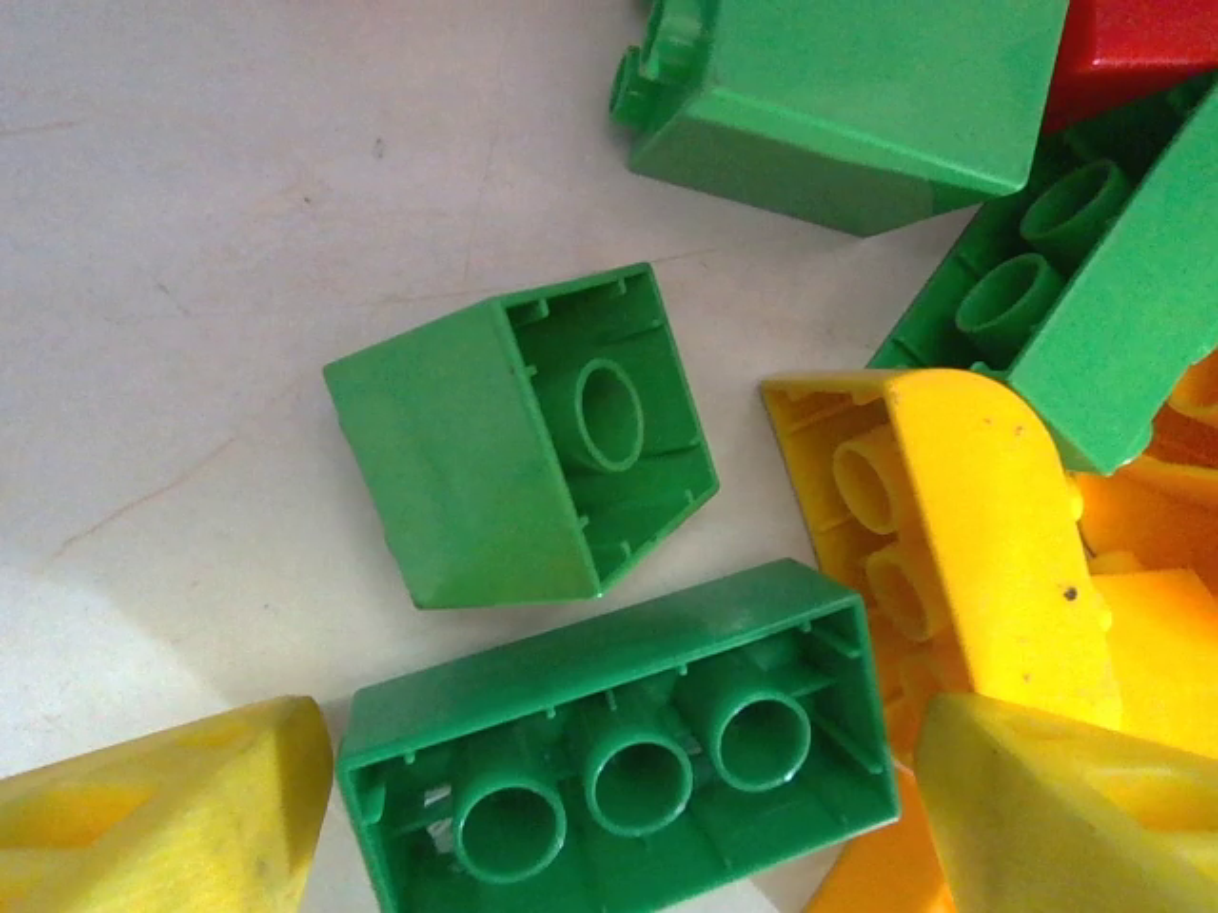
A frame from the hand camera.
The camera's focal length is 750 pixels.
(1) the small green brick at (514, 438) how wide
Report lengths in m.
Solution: 0.041 m
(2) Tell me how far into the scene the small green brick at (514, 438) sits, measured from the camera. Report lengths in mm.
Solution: 73 mm
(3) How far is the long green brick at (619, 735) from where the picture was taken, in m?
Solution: 0.083 m
